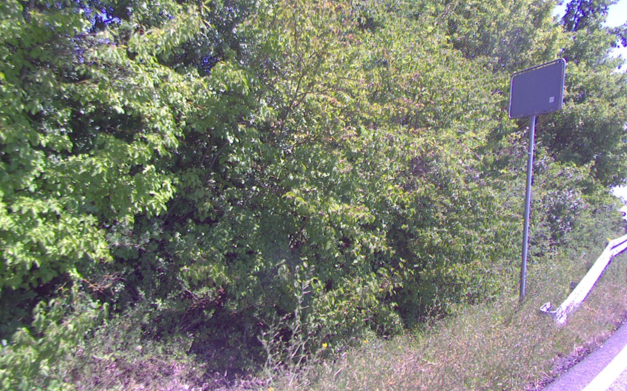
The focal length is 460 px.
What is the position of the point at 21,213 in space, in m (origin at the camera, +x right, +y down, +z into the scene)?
(-2.17, 0.13, 3.25)

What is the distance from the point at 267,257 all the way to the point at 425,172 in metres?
2.16

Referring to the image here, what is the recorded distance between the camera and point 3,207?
3.09 meters

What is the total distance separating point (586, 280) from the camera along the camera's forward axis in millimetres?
6940

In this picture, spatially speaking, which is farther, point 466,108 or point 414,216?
point 466,108

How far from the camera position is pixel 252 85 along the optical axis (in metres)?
4.85

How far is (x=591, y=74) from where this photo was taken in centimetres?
1381

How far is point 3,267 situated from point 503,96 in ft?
26.5

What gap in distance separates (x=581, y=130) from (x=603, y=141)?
1.71 metres

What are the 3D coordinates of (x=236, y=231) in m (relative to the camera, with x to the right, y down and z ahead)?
(-0.82, 0.37, 4.84)

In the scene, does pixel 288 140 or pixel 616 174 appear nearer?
pixel 288 140

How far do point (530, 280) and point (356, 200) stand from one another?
4.15 meters

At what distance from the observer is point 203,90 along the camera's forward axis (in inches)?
200

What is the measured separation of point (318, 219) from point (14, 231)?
244 cm

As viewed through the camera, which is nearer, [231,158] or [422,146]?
[231,158]

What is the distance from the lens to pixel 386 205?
5.65 metres

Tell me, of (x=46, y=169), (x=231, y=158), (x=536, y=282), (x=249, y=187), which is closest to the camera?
(x=46, y=169)

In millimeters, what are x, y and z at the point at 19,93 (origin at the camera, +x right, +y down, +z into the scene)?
(-2223, -743, 3309)

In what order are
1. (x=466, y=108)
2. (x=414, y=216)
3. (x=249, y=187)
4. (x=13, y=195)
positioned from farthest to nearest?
(x=466, y=108)
(x=414, y=216)
(x=249, y=187)
(x=13, y=195)

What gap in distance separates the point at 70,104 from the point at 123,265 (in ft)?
5.80

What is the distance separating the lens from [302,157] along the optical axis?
175 inches

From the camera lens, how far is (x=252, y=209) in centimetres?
503

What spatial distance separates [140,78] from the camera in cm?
414
